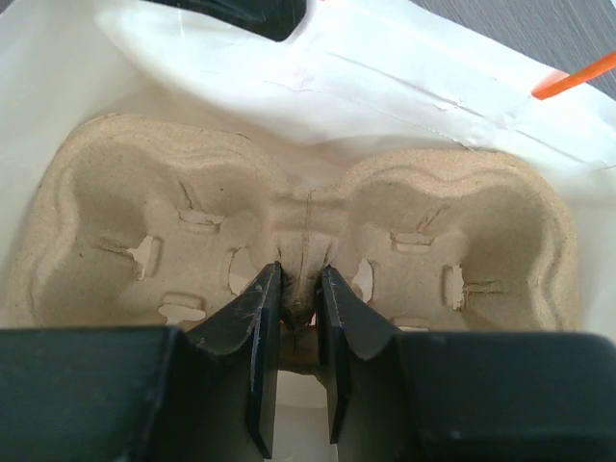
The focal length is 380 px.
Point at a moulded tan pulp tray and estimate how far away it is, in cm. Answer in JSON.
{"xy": [157, 216], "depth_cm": 16.3}
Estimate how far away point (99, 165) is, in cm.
13.5
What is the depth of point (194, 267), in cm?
16.7
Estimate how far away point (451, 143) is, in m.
0.14
